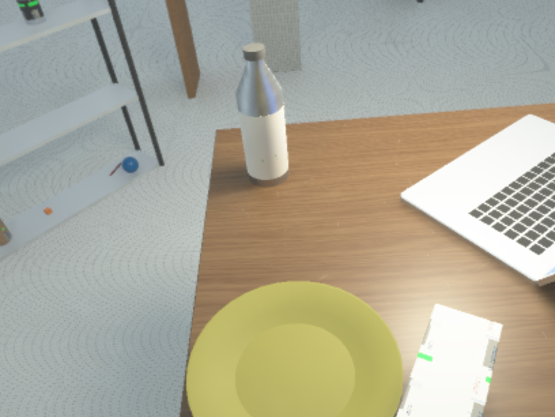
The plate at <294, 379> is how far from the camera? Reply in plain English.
Seen from the camera, the plate at <294, 379> lies at a depth of 20in.
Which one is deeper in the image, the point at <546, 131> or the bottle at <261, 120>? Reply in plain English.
Comparing how far the bottle at <261, 120> and the point at <546, 131> are from the camera, the farther is the point at <546, 131>.
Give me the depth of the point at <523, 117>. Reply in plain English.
Relative to the camera, the point at <523, 117> sits at a depth of 33in.
